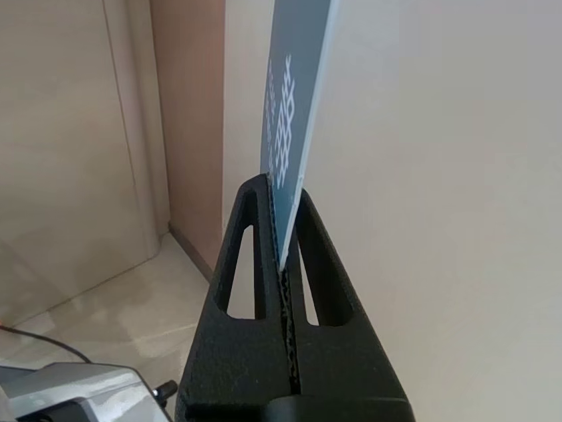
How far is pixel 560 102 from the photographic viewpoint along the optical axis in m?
0.315

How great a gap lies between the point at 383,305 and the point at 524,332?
16.7 centimetres

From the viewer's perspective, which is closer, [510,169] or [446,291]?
[510,169]

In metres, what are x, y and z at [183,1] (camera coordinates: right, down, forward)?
(-0.167, -0.356, 0.715)

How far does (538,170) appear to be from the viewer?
346 millimetres

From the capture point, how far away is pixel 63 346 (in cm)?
93.8

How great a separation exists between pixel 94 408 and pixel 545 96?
2.293 feet

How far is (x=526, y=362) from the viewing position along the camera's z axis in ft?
1.416

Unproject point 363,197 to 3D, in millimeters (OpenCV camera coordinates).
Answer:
(90, -15, 500)

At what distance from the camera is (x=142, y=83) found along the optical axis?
0.897m

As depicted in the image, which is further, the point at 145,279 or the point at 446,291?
the point at 145,279

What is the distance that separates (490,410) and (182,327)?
0.698 meters

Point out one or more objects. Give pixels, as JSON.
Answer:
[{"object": "card", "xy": [291, 126]}]

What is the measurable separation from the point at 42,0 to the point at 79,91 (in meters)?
0.167

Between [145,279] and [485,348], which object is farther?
[145,279]

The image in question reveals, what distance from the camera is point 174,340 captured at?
38.89 inches

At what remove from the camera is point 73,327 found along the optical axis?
0.976 metres

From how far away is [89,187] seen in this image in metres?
0.891
